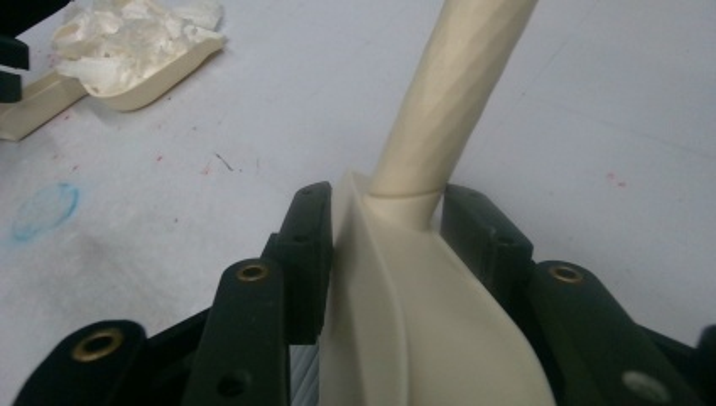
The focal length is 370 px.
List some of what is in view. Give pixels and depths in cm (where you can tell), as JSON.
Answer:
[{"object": "dustpan", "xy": [161, 80], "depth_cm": 28.3}, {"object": "brush stem", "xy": [439, 110]}]

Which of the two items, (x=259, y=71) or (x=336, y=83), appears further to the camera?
(x=259, y=71)

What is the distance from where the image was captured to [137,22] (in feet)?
1.01

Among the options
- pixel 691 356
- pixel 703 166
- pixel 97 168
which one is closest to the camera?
pixel 691 356

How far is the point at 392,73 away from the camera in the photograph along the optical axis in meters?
0.25

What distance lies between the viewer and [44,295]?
213mm

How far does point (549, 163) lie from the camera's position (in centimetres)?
18.7

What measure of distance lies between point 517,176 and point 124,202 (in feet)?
0.79

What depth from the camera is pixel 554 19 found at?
24.2 cm

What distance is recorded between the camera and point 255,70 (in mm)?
283

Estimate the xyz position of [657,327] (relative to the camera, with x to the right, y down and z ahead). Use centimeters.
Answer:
(11.6, 4.7, 14.0)

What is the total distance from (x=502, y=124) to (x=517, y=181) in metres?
0.04

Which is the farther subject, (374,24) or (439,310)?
(374,24)

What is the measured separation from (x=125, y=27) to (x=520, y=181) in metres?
0.33

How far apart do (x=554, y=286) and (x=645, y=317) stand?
111 mm

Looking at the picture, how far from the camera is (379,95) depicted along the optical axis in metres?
0.24

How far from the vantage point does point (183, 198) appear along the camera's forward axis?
22.9cm

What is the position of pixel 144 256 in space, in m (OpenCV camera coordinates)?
(-0.123, 0.030, 0.212)
